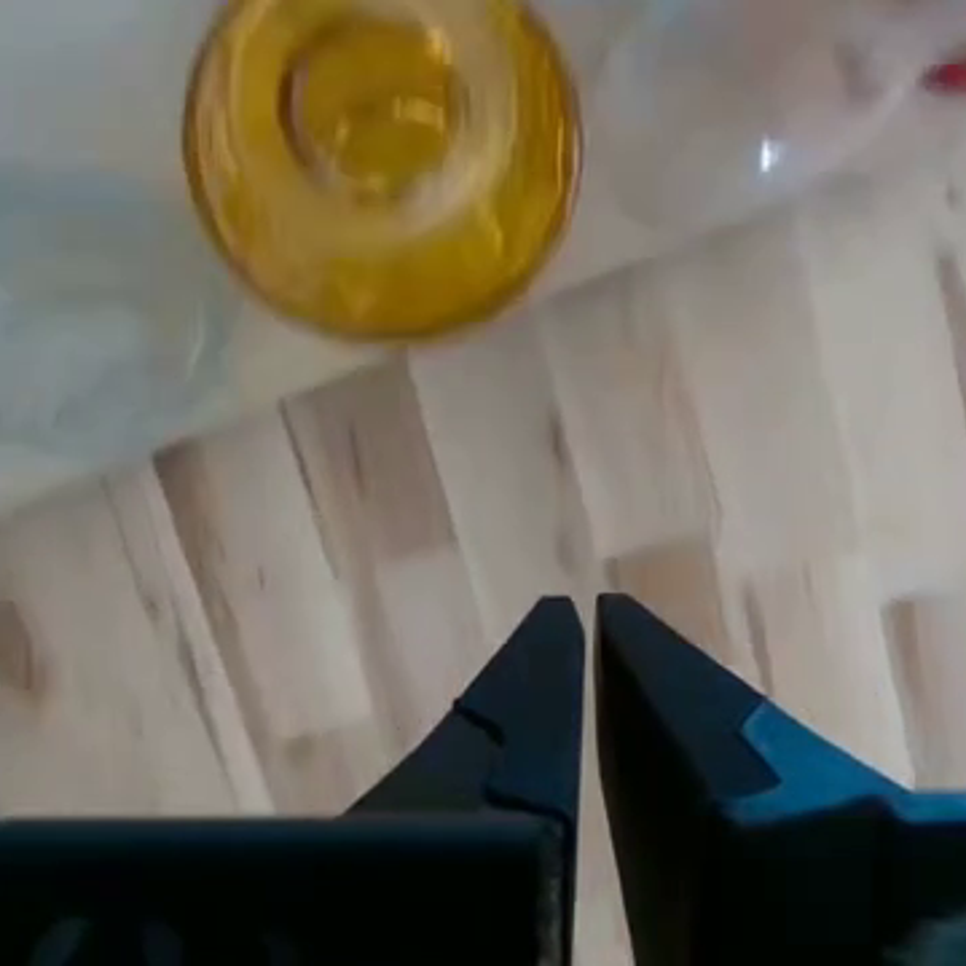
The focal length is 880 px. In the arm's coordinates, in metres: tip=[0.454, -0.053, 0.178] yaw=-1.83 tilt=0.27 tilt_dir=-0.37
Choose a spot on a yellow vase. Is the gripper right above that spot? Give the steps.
Yellow vase: at (382, 138)
Spot straight below the gripper: (519, 488)
Error right in the picture ≈ -0.029 m
Error up in the picture ≈ 0.070 m
Picture right, in the arm's axes = (cos(yaw), sin(yaw)) = (cos(-1.83), sin(-1.83)) = (-0.256, -0.967)
Picture up, in the arm's axes = (-sin(yaw), cos(yaw)) = (0.967, -0.256)
Move = error right × picture right + error up × picture up = -0.029 × (-0.256, -0.967) + 0.070 × (0.967, -0.256) = (0.075, 0.010) m
Target = tip + move = (0.454, -0.053) + (0.075, 0.010) = (0.529, -0.043) m
Length of the move = √(0.075² + 0.010²) = 0.076 m
Lined up (within 0.02 m)? 0.076 ≥ 0.02, so no
